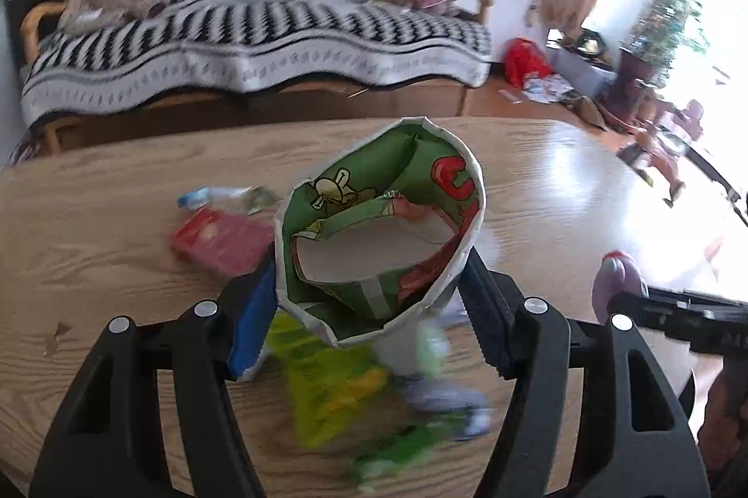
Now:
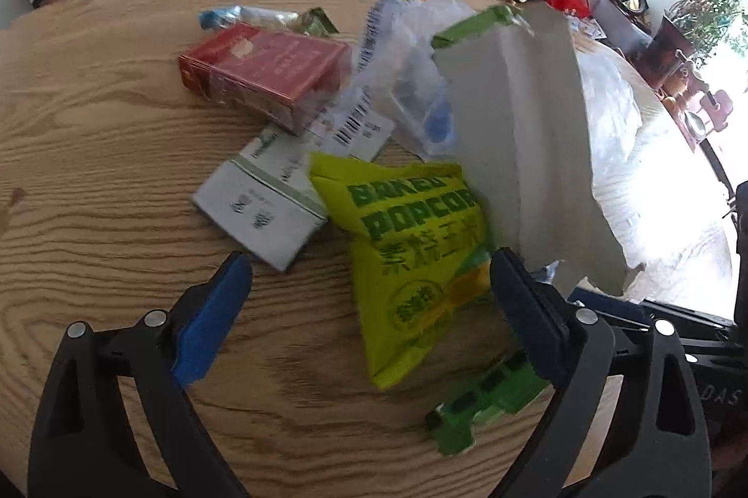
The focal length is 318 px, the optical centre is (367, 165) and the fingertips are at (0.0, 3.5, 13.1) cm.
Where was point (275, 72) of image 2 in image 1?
[232, 254]
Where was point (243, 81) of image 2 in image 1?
[212, 263]
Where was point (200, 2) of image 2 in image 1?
[177, 175]
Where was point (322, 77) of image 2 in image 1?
[261, 254]
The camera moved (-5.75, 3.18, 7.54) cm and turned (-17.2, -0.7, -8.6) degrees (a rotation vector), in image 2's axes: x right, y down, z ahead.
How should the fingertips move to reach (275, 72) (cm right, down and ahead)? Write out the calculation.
Match in image 1: (232, 254)
Lens distortion: too large to triangulate
Estimated depth: about 15.4 cm
Right of the camera: about -4.8 cm
Down from the camera: about -4.8 cm
From the fingertips = (right, down, depth) - fingertips = (-4.8, -4.8, 15.4) - (0.0, 3.5, 13.1) = (-4.8, -8.3, 2.3) cm
Would the fingertips close on that exact spot? no
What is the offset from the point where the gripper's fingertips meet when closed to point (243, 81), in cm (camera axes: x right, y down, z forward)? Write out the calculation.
Match in image 1: (212, 263)
Lens distortion: too large to triangulate
Estimated depth: about 14.9 cm
Right of the camera: about -6.3 cm
Down from the camera: about -4.3 cm
From the fingertips = (right, down, depth) - fingertips = (-6.3, -4.3, 14.9) - (0.0, 3.5, 13.1) = (-6.3, -7.8, 1.8) cm
Would the fingertips close on that exact spot? no
